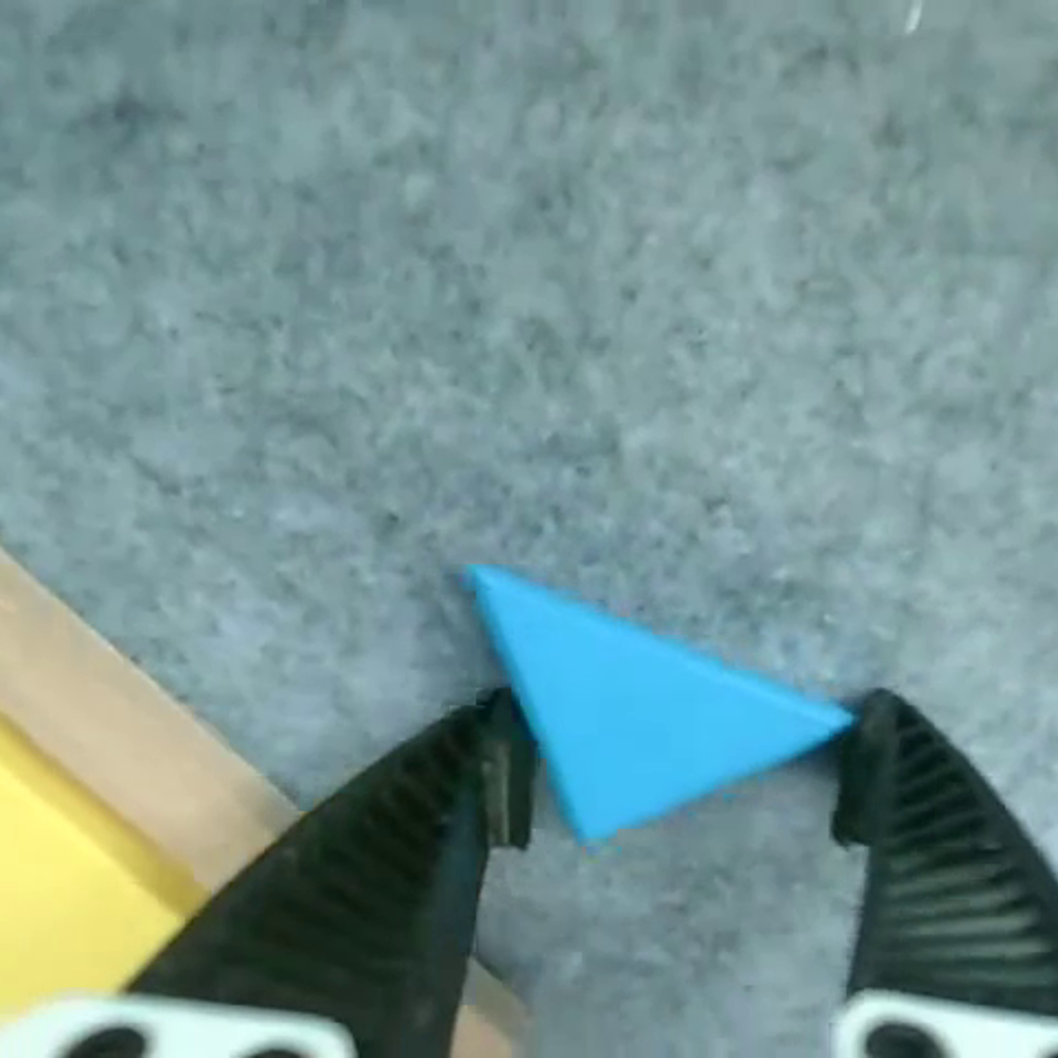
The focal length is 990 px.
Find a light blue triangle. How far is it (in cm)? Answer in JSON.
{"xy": [642, 726], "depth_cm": 10.7}
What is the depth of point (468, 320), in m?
0.111
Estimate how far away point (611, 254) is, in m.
0.110
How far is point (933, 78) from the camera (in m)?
0.108
